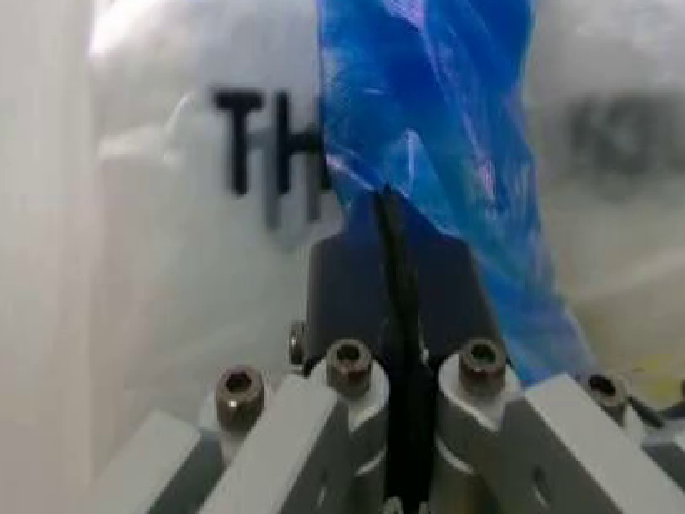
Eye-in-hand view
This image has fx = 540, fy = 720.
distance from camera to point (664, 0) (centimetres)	24.7
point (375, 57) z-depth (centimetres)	13.7
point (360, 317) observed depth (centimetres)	10.5
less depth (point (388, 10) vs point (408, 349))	point (408, 349)
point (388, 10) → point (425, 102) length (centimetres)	2.0
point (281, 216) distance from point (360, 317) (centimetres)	11.1
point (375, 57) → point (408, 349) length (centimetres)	6.3
